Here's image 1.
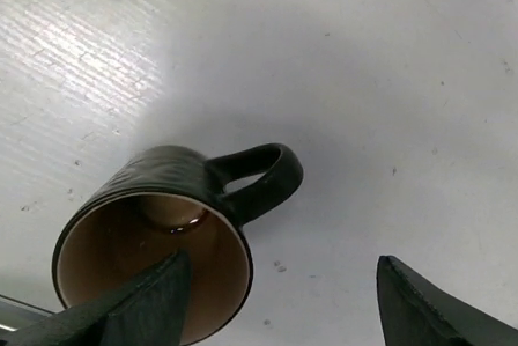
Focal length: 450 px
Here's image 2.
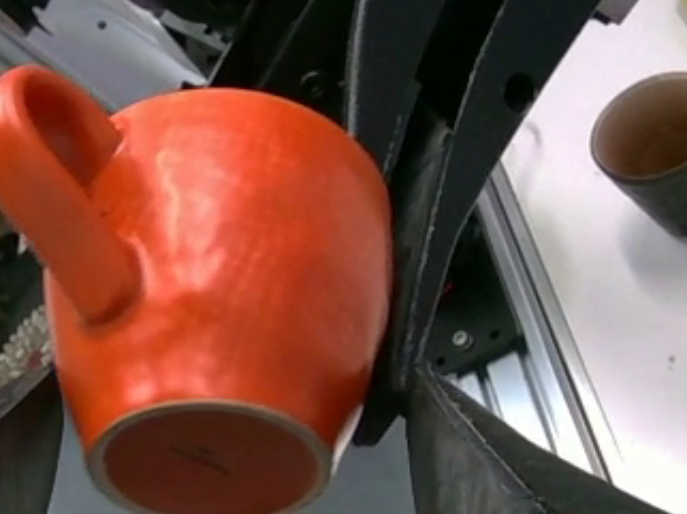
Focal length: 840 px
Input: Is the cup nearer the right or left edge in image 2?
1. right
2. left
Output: 1.
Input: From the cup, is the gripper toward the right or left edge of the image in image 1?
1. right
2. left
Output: 1.
